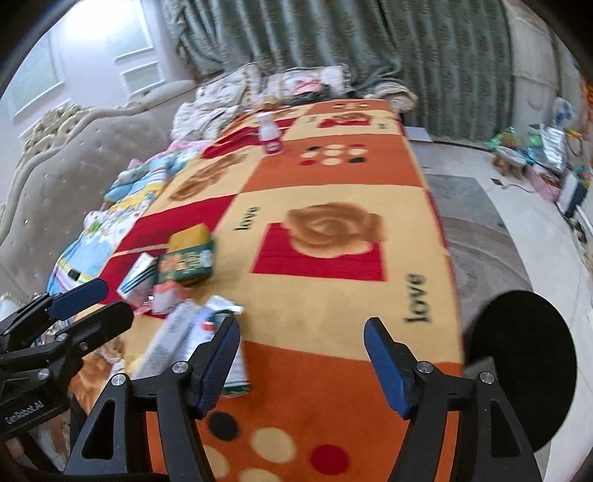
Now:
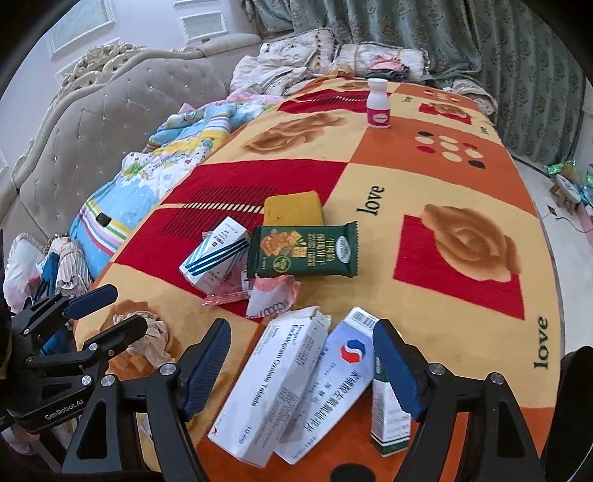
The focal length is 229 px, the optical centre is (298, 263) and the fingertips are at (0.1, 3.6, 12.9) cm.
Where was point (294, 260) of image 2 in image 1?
[177, 272]
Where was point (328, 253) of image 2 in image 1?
[197, 263]
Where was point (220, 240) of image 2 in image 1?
[138, 268]
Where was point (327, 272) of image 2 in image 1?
[199, 276]
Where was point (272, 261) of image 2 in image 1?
[165, 275]
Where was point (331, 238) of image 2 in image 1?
[198, 252]
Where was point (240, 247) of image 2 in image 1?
[152, 271]
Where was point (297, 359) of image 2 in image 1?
[170, 329]
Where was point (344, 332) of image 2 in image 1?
[205, 312]
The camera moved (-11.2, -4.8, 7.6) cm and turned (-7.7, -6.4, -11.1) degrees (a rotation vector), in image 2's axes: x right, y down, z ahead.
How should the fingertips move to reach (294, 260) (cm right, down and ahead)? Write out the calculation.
Match in image 1: (177, 272)
Lens distortion: too large to triangulate
Depth ≈ 18.9 cm
Right of the camera = (x − centre x) × depth / focal length = (294 − 298) × 18.9 / 229 = -0.3 cm
Down from the camera = (y − centre y) × depth / focal length = (260 − 263) × 18.9 / 229 = -0.2 cm
Offset = (right, down, depth) − fingertips = (-0.3, -0.2, 18.9) − (0.1, 3.6, 12.9) = (-0.4, -3.8, 6.0) cm
Between the fingers? no
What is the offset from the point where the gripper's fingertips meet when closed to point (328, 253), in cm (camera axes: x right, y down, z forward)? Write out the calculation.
Match in image 1: (197, 263)
Lens distortion: too large to triangulate
Depth ≈ 18.8 cm
Right of the camera = (x − centre x) × depth / focal length = (328 − 298) × 18.8 / 229 = 2.5 cm
Down from the camera = (y − centre y) × depth / focal length = (253 − 263) × 18.8 / 229 = -0.8 cm
Offset = (right, down, depth) − fingertips = (2.5, -0.8, 18.8) − (0.1, 3.6, 12.9) = (2.4, -4.4, 5.9) cm
Between the fingers? no
